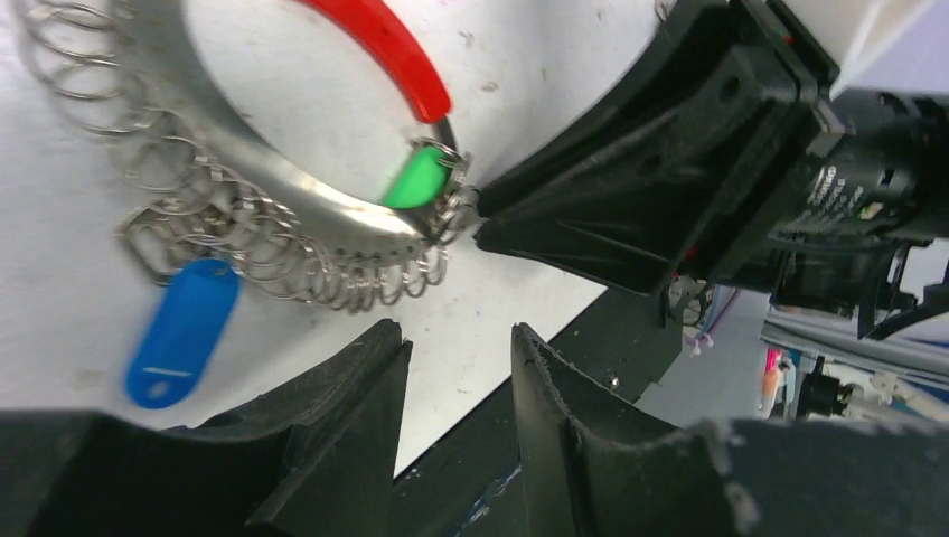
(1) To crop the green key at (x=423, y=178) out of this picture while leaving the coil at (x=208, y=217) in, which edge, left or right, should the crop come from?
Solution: right
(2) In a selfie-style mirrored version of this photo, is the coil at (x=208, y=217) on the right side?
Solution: yes
